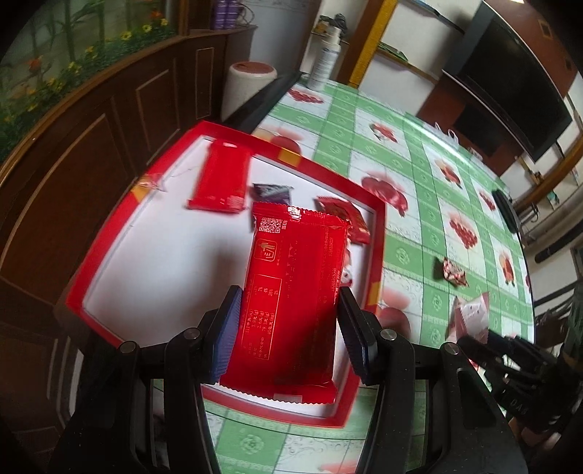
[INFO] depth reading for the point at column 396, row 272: 25.4 centimeters.
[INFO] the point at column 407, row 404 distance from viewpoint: 4.2 centimeters.
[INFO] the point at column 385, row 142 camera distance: 39.7 centimeters.
